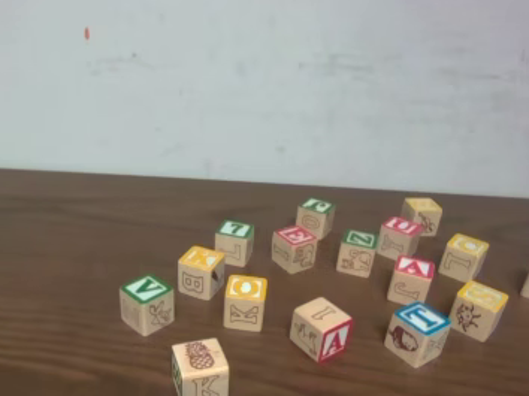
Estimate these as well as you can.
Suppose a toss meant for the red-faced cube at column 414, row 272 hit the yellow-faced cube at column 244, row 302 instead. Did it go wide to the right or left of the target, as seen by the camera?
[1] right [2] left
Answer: [2] left
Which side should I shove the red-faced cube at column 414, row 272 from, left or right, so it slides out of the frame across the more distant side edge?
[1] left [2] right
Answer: [2] right
